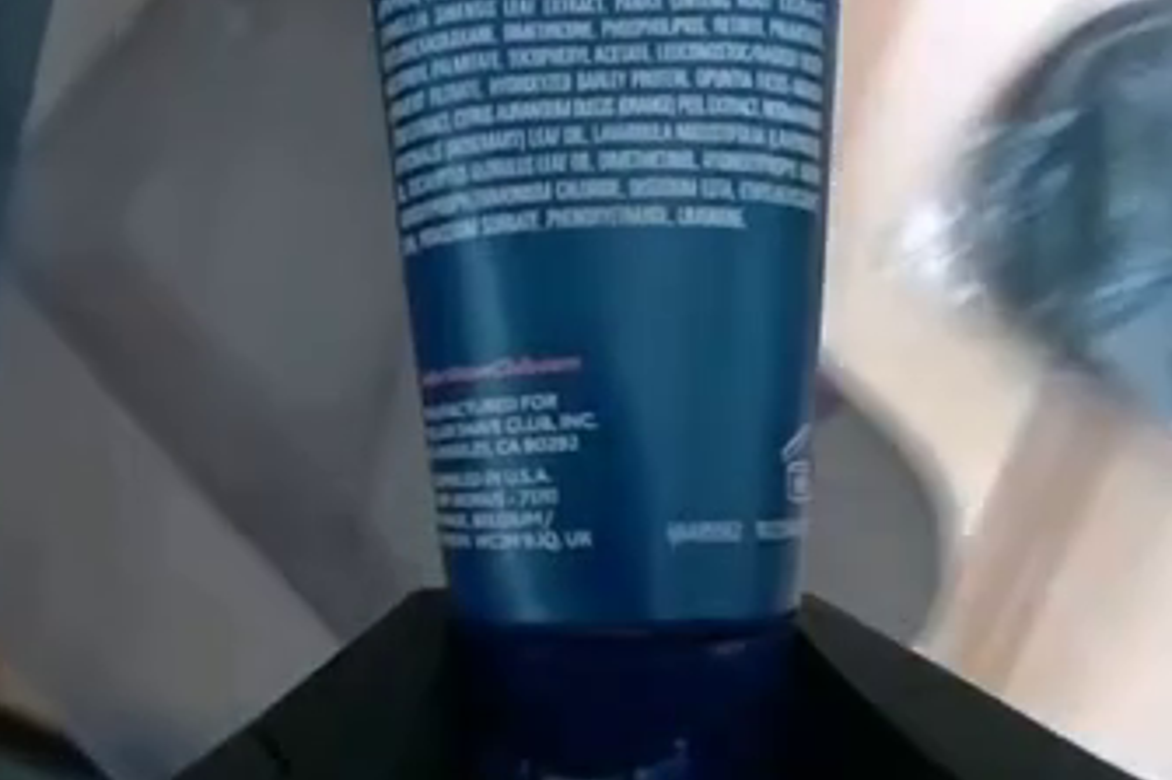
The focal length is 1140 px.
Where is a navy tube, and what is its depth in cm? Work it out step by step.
Location: (606, 299)
Endpoints: (414, 341), (816, 341)
Size in the image = 816 - 414 = 402 px
Real size ~ 3.1 cm
Distance = focal length * real size / size in the image = 1140 * 3.1 / 402 = 8.8 cm
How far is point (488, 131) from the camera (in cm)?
8.0
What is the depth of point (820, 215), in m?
0.085
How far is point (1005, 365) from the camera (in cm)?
23.3
